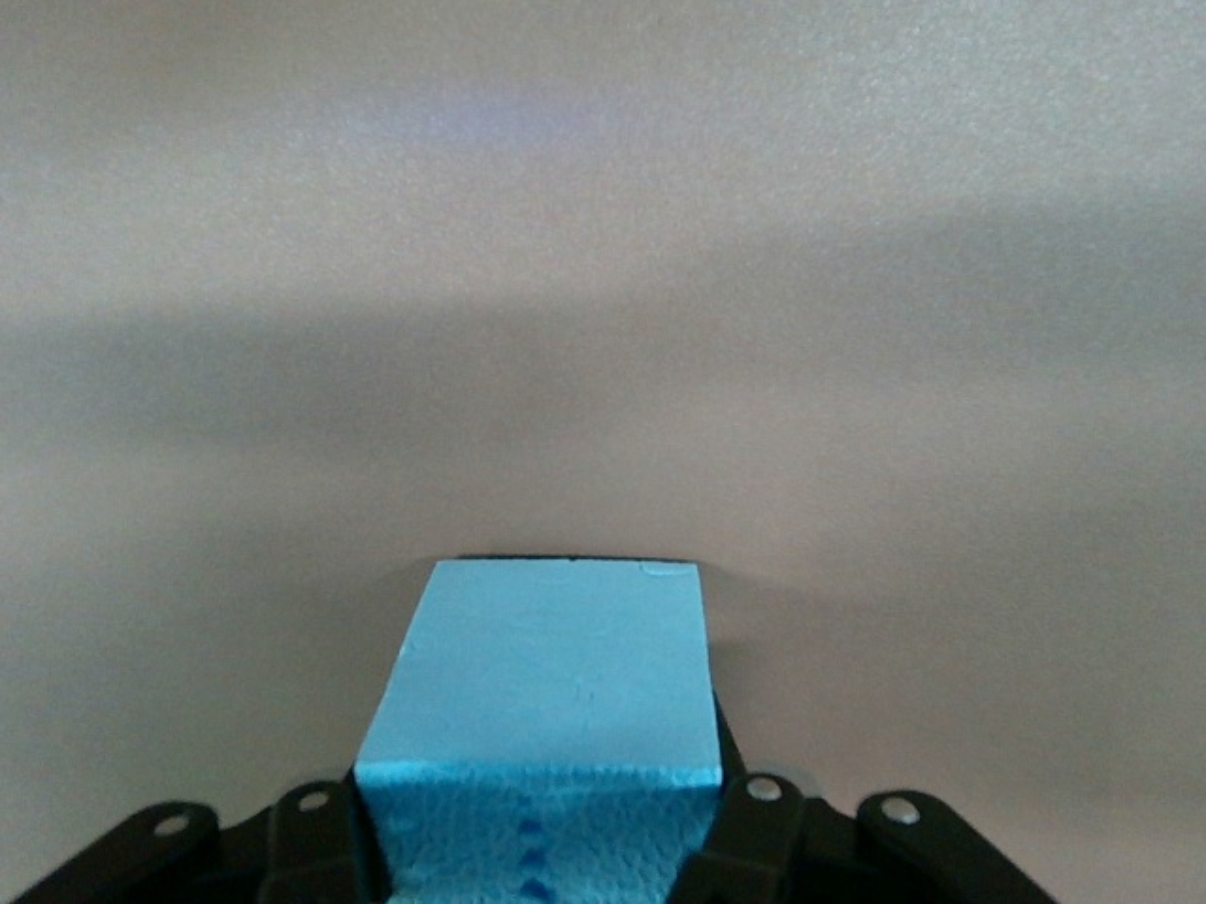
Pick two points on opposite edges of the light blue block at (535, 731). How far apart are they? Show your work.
Actual size ≈ 5.5 cm
Endpoints: (370, 731), (715, 731)
Size in pixels = 715 - 370 = 345 px
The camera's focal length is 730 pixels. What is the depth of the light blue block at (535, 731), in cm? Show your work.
Distance from the camera = focal length · actual size / size in pixels = 730 · 5.5 / 345 = 11.6 cm
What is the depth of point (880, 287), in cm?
14.9
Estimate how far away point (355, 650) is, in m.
0.186
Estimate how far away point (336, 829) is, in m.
0.104
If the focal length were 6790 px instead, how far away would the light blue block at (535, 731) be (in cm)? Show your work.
Distance from the camera = focal length · actual size / size in pixels = 6790 · 5.5 / 345 = 108.2 cm
